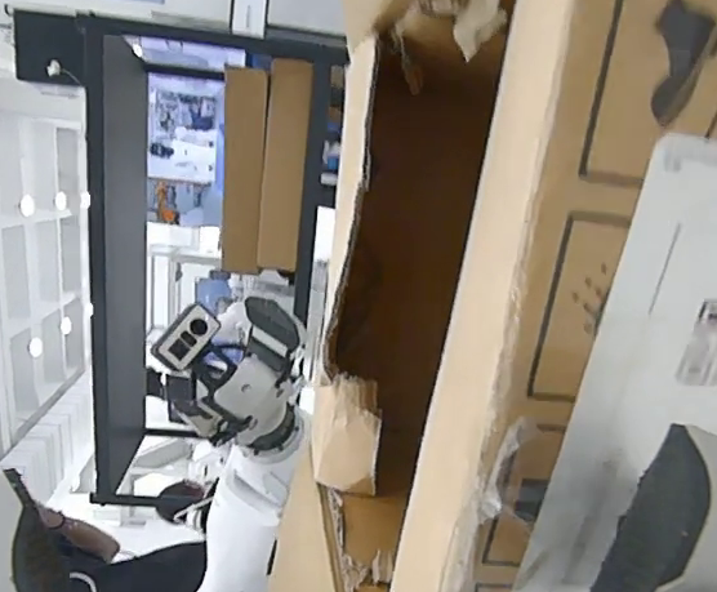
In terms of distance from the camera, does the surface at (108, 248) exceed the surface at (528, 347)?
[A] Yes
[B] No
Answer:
[A]
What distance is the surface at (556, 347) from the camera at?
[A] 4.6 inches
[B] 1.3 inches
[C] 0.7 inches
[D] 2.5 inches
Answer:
[A]
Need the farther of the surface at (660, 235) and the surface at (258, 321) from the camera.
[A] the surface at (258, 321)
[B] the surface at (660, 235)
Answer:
[A]
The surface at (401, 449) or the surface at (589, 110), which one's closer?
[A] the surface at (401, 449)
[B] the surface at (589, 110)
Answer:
[B]
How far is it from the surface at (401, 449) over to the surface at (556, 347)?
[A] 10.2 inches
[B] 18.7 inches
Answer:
[A]
